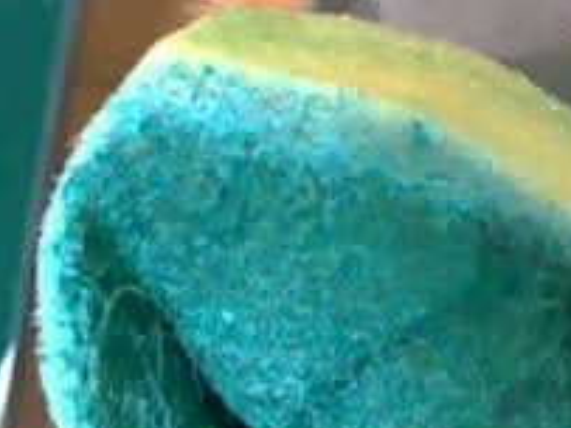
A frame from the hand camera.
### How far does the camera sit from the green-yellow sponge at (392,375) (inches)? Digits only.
3

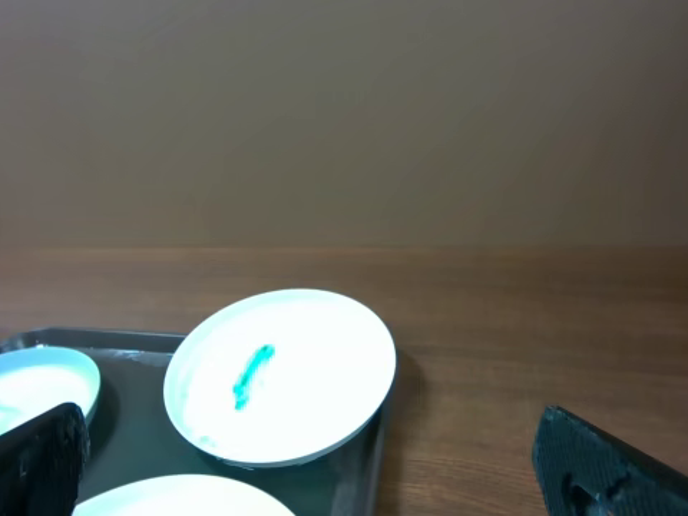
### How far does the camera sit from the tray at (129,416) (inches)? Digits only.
14

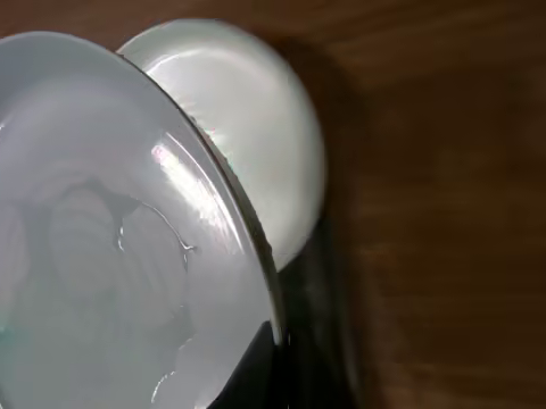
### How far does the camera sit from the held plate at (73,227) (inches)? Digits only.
5

